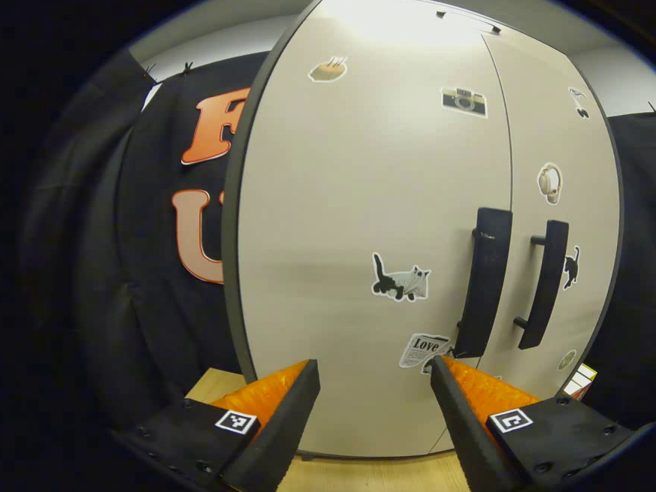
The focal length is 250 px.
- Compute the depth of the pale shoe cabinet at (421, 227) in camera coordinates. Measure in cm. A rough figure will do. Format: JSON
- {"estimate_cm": 20}
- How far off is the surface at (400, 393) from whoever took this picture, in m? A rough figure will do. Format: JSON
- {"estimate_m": 0.22}
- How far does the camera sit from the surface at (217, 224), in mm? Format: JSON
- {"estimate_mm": 668}
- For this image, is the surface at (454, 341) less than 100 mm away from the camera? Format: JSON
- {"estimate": false}
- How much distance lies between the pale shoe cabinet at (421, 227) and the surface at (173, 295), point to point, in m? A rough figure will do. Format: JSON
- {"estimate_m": 0.87}
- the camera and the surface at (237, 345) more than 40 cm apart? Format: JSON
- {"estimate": false}
